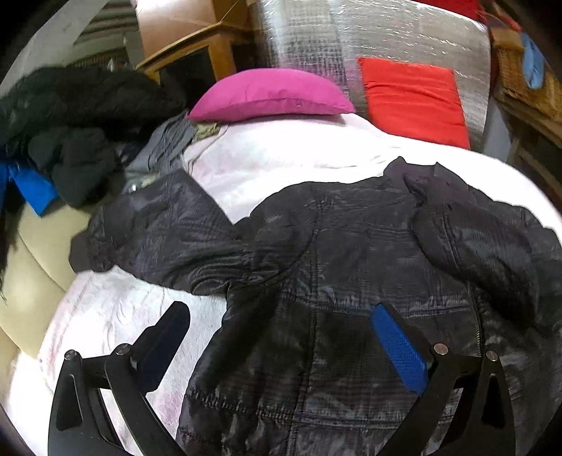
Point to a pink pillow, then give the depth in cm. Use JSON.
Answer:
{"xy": [270, 95], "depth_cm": 39.4}

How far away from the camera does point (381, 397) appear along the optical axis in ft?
0.366

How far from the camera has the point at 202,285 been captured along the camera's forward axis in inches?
7.86

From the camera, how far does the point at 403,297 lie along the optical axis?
0.552 ft

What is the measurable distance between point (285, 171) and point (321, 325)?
0.360 meters

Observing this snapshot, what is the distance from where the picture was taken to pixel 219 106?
0.430 m

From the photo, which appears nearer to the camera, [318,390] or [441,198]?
[318,390]

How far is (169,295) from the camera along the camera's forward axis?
23.9 centimetres

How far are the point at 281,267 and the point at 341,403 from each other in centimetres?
12.8

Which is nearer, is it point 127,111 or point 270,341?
point 270,341

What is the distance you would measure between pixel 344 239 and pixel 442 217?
0.396 feet

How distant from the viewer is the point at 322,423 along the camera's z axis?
0.349ft

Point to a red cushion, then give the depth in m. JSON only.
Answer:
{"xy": [415, 98], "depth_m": 0.500}

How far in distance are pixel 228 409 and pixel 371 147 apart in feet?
1.676

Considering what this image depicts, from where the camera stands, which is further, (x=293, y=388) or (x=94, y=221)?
(x=94, y=221)

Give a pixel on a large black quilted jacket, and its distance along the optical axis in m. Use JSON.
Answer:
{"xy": [351, 267], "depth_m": 0.203}

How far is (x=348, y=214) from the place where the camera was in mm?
259

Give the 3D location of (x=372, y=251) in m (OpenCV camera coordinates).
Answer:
(0.098, 0.011, 0.213)

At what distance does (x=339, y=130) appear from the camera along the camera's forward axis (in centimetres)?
42.6

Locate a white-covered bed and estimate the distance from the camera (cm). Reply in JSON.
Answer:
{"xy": [281, 158], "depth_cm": 46.0}

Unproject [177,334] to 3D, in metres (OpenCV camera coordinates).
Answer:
(-0.050, 0.045, 0.090)
